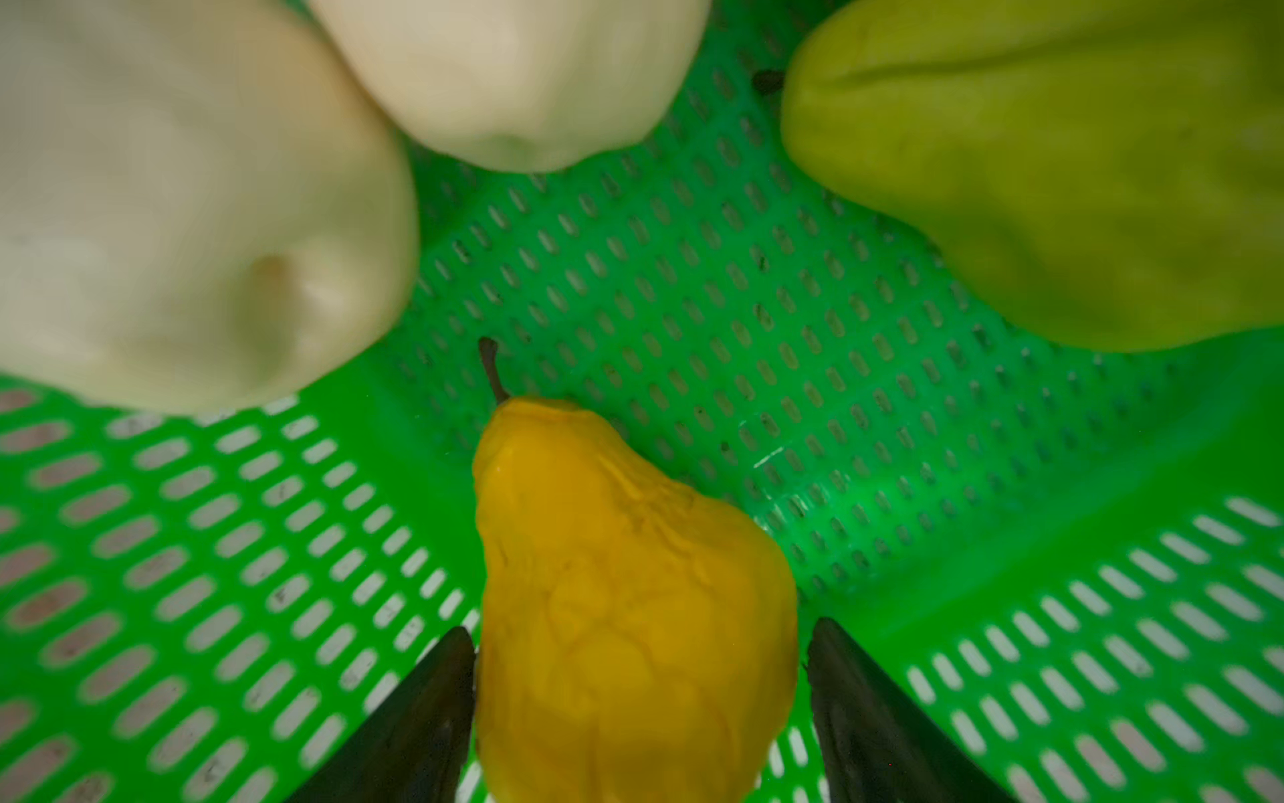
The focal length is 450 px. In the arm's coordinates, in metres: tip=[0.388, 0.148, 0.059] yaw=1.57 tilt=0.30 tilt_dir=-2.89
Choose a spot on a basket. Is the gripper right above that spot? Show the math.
Basket: pixel (1018, 503)
Spot straight below the gripper: (638, 649)
Gap right in the image: about 0.100 m
Gap up in the image: about 0.017 m
Image right, in the arm's axes = (cos(yaw), sin(yaw)) = (cos(1.57), sin(1.57)) = (0.001, 1.000)
Image up, in the arm's axes = (-sin(yaw), cos(yaw)) = (-1.000, 0.001)
Move = gap right * image right + gap up * image up = 0.100 * (0.001, 1.000) + 0.017 * (-1.000, 0.001) = (-0.017, 0.100) m
Target = tip + move = (0.388, 0.148) + (-0.017, 0.100) = (0.371, 0.248) m
Distance to move = sqrt((-0.017)^2 + 0.100^2) = 0.101 m
Lined up (within 0.02 m)? 0.101 >= 0.02, so no
